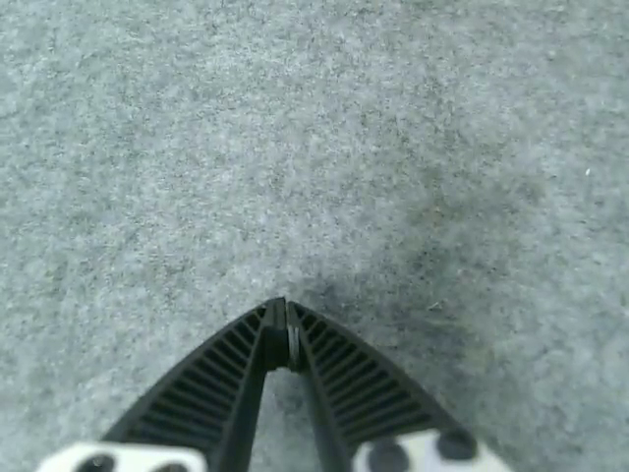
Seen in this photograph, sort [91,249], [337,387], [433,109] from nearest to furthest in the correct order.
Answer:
[337,387] < [91,249] < [433,109]

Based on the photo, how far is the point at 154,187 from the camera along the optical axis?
17.9cm

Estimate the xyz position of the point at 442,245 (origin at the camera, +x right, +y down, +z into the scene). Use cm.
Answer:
(5.0, 0.4, 17.1)

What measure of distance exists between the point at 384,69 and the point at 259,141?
0.218ft

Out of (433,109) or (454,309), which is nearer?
(454,309)

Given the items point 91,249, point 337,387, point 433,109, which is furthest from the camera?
point 433,109

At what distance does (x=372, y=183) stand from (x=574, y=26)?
0.426 ft

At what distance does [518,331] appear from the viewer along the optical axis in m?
0.160

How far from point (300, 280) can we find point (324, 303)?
13 millimetres

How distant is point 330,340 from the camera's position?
107 millimetres

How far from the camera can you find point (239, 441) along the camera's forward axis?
8.5 centimetres

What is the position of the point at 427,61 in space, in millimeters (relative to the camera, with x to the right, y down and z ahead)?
(52, -79, 202)

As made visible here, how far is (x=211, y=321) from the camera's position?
0.527 ft

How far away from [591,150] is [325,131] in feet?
0.365

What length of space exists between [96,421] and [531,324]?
15.5 centimetres

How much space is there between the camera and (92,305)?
16.3 cm

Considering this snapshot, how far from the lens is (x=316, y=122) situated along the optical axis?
0.190m

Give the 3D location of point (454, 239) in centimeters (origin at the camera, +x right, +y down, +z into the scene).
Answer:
(5.5, 0.1, 17.2)

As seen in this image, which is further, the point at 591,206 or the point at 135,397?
the point at 591,206

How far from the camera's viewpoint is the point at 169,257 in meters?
0.169

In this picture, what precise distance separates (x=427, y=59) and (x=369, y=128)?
0.046 m

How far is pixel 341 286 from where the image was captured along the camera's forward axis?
6.51 inches
